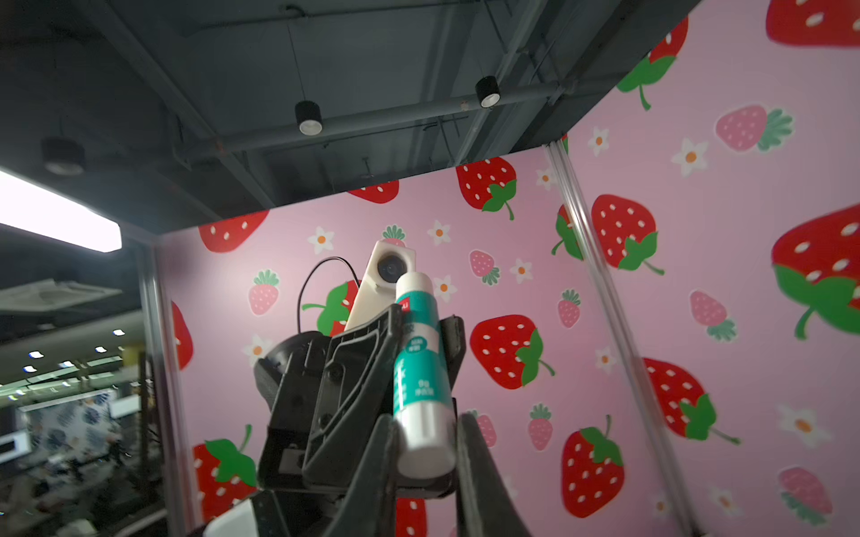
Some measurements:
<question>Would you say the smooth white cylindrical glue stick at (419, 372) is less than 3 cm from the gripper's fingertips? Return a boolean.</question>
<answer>True</answer>
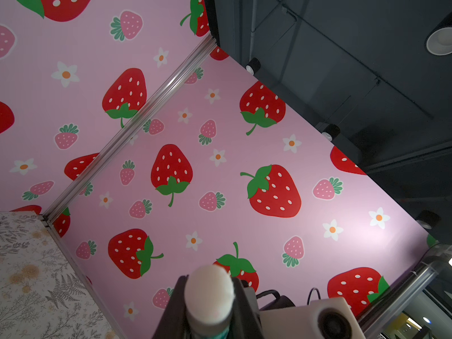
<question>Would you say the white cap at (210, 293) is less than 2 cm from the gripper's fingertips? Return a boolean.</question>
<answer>False</answer>
